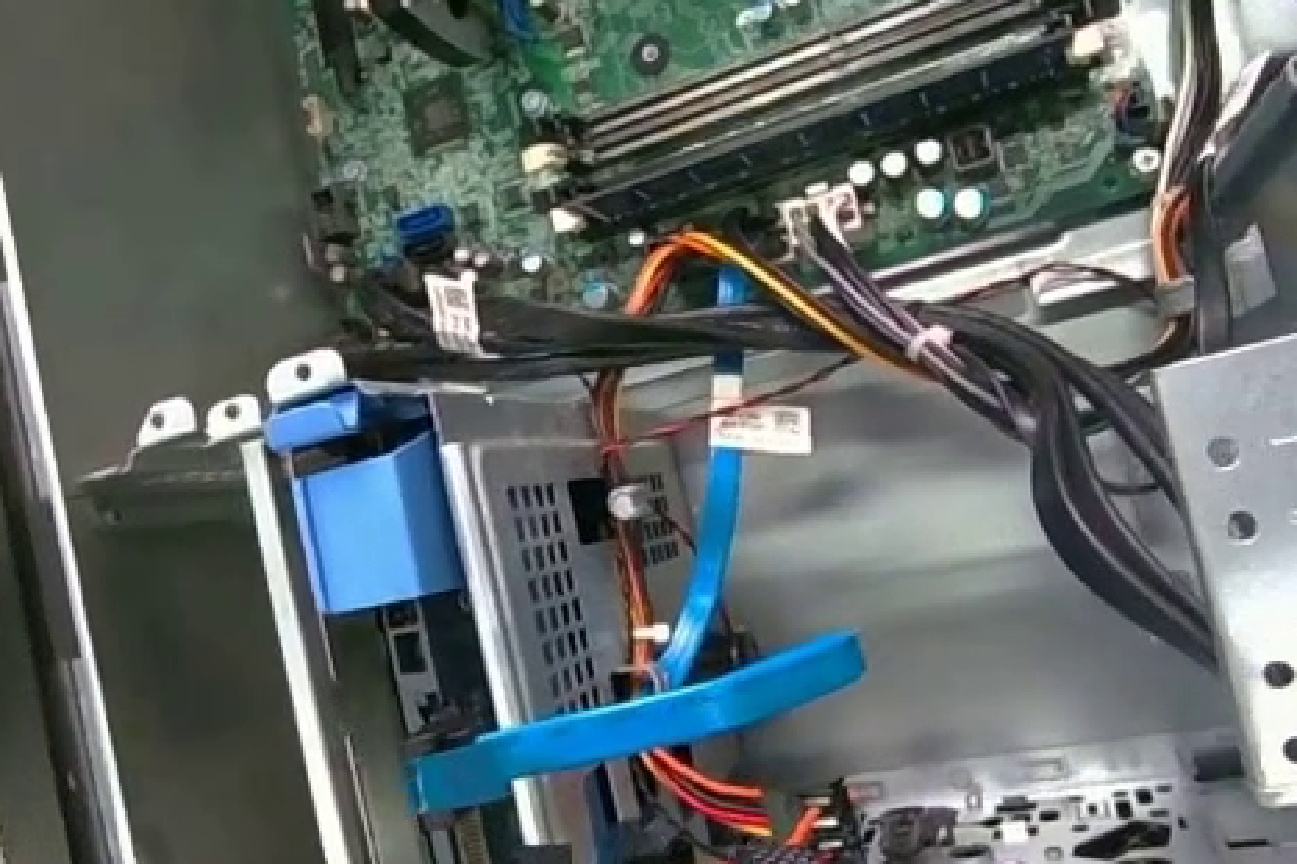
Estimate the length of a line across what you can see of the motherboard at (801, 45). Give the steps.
Physical size ≈ 25.4 cm
Endpoints: (298, 51), (1125, 42)
Size in pixels = √((1125 − 298)² + (51 − 42)²) = 827 px
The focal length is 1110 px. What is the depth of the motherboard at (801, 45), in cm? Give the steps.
Distance = focal length × physical size / size in pixels = 1110 × 25.4 / 827 = 34.1 cm
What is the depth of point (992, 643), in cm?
31.1
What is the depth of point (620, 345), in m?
0.270
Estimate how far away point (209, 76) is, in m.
0.322
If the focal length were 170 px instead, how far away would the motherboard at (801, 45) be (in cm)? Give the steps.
Distance = focal length × physical size / size in pixels = 170 × 25.4 / 827 = 5.2 cm
